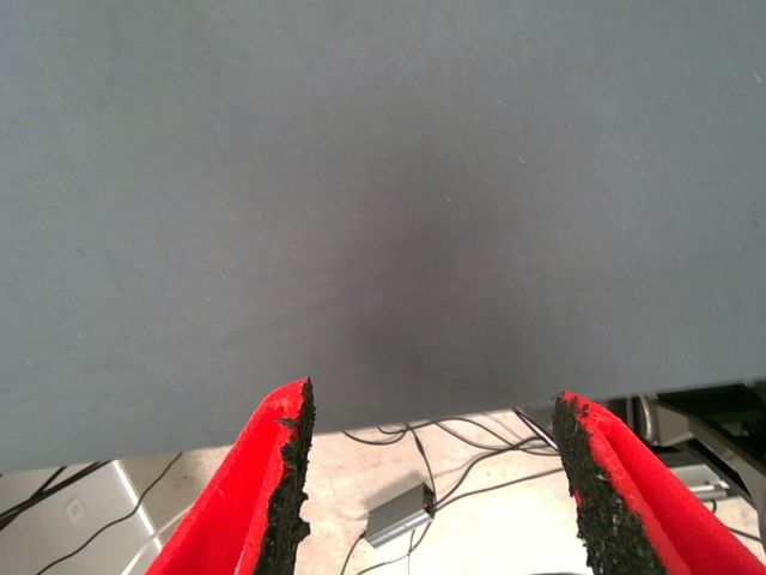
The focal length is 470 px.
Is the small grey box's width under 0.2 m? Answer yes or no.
yes
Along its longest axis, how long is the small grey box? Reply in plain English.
About 0.25 m.
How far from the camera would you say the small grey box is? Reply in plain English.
The camera is 1.40 m from the small grey box.
